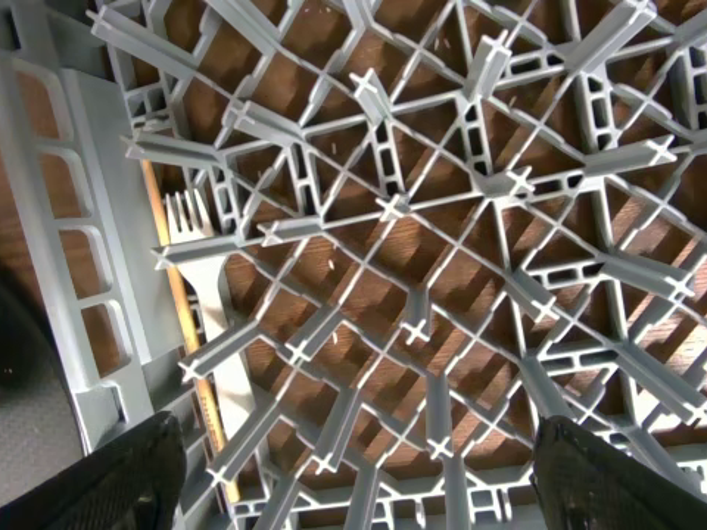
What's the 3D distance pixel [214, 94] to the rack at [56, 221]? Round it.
~12 centimeters

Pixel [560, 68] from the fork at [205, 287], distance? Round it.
Somewhere around 23 centimeters.

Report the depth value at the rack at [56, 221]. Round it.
Maybe 23 centimeters.

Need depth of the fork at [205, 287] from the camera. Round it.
It's 28 centimeters away.

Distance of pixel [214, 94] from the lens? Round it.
29 centimeters, roughly.

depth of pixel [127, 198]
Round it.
Pixel [127, 198] sits about 27 centimeters away.

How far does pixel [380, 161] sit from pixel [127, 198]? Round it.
They're about 15 centimeters apart.

